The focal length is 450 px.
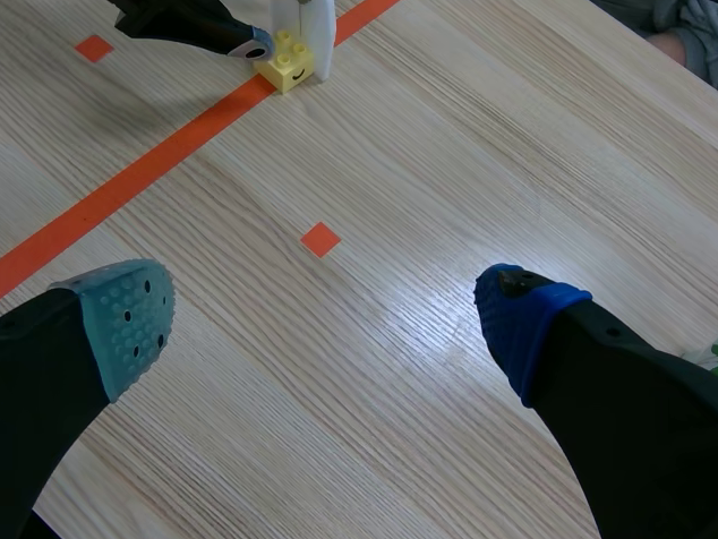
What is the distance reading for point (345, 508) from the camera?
0.243 metres

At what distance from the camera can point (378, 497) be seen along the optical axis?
248 millimetres

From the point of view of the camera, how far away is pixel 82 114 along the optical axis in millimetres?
300

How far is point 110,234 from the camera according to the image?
27.4 centimetres

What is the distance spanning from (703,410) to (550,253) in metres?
0.286

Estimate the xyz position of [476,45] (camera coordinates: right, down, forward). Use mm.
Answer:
(105, -200, 392)

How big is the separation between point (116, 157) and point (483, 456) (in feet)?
0.994

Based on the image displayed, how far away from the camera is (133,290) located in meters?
0.104

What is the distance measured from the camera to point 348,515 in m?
0.242

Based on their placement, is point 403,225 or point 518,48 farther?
point 518,48

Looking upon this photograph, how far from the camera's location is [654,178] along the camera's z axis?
37.3cm

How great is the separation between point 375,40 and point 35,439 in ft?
1.234

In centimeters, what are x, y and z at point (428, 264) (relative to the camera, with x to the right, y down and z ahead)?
(4.8, -0.3, 30.6)

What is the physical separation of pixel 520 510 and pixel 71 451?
0.252 meters

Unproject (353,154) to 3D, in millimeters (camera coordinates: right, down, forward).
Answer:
(-4, -85, 327)

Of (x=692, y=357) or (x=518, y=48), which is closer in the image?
(x=692, y=357)

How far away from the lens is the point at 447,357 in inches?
11.23

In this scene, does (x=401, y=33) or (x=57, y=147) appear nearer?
(x=57, y=147)

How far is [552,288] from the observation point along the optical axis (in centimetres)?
9.5

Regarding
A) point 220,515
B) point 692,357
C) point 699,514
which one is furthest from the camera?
point 692,357

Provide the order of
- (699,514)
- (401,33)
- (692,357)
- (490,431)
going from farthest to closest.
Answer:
(401,33) > (692,357) > (490,431) > (699,514)

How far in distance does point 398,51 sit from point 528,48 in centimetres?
12.8
